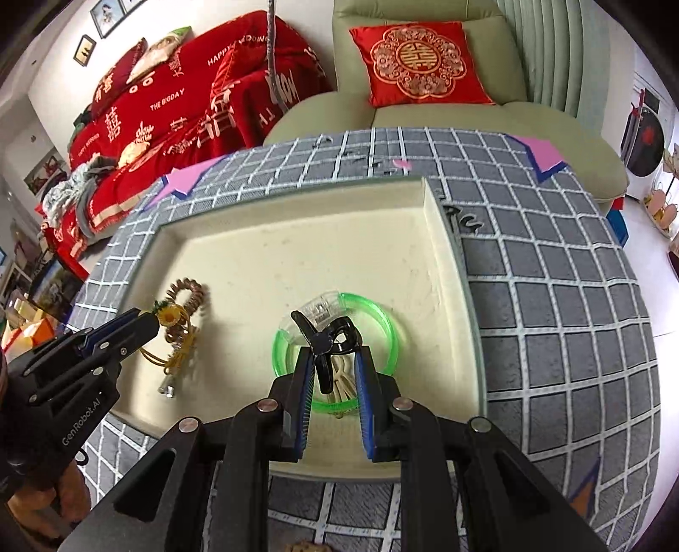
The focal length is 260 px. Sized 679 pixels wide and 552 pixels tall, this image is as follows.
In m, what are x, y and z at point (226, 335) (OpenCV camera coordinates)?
(-0.079, 0.034, 0.182)

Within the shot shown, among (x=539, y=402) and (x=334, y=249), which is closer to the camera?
(x=539, y=402)

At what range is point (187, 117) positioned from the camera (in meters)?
1.057

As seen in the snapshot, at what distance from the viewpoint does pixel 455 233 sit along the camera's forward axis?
0.628 feet

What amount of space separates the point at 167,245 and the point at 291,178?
0.161 m

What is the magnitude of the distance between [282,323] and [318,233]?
0.287 ft

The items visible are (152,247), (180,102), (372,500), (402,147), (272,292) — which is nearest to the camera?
(372,500)

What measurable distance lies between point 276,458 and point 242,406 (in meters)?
0.102

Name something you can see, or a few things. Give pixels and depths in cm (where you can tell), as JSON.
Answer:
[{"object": "glossy black hair clip", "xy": [329, 340], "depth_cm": 12.4}, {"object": "translucent neon-green bangle", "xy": [382, 316]}, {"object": "clear ribbed plastic clip", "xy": [321, 312]}]

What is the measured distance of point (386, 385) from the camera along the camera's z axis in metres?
0.090

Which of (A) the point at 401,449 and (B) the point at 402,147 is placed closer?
(A) the point at 401,449

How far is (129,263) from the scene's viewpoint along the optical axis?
280mm

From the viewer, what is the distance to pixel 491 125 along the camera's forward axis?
46.3 centimetres

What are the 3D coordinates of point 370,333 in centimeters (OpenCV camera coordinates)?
(2.4, 2.7, 16.2)

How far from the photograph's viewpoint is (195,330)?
0.187 m

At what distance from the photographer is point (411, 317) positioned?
0.532 ft

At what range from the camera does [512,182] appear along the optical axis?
0.704 feet

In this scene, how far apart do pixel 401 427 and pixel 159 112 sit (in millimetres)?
1814
